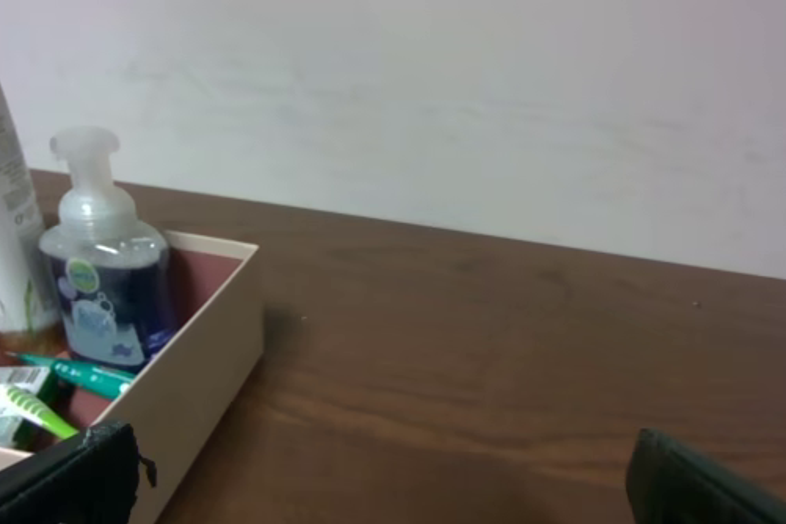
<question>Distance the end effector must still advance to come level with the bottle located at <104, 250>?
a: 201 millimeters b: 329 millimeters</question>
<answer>a</answer>
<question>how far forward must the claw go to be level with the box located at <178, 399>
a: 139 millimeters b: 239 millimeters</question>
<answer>a</answer>
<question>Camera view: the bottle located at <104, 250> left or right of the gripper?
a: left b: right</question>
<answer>a</answer>
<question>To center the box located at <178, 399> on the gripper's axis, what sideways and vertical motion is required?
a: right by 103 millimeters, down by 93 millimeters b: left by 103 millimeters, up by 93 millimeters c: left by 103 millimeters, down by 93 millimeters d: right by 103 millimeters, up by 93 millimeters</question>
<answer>c</answer>
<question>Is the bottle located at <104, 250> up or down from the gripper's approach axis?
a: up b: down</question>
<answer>b</answer>
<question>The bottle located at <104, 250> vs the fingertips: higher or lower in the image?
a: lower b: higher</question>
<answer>b</answer>
